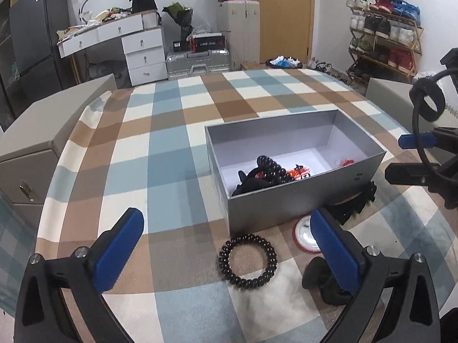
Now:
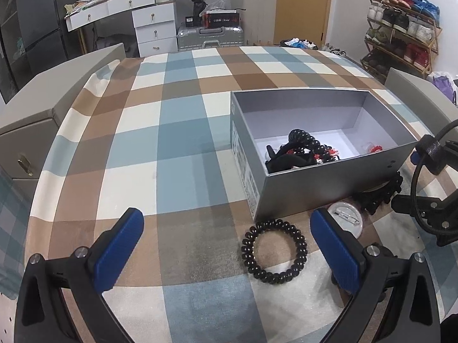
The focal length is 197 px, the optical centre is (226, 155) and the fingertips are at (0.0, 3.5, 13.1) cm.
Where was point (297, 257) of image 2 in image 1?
[268, 266]
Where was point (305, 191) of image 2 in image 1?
[272, 208]
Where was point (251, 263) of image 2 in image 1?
[227, 271]
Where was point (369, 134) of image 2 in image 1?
[342, 149]
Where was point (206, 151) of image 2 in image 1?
[189, 178]
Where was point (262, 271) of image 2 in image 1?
[237, 278]
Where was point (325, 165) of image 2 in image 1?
[287, 184]
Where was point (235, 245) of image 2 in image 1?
[214, 257]
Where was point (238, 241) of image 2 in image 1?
[216, 254]
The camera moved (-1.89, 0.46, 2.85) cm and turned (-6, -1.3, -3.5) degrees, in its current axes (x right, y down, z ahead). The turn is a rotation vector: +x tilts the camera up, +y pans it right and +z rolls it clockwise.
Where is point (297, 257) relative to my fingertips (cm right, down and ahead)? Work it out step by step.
Match in image 1: (268, 266)
Lens distortion: too large to triangulate
Estimated depth ~ 12.4 cm
Right of the camera ~ 5.2 cm
Down from the camera ~ 7.6 cm
From the fingertips = (right, down, depth) - fingertips = (5.2, 7.6, 12.4) - (0.0, 3.5, 13.1) = (5.2, 4.1, -0.7) cm
Would the fingertips close on that exact spot? no
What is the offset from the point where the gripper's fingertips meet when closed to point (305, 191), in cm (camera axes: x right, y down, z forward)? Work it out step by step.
Match in image 1: (272, 208)
Lens distortion: too large to triangulate
Estimated depth ~ 12.8 cm
Right of the camera ~ 5.5 cm
Down from the camera ~ 2.5 cm
From the fingertips = (right, down, depth) - fingertips = (5.5, 2.5, 12.8) - (0.0, 3.5, 13.1) = (5.5, -1.0, -0.3) cm
Would the fingertips close on that exact spot? no
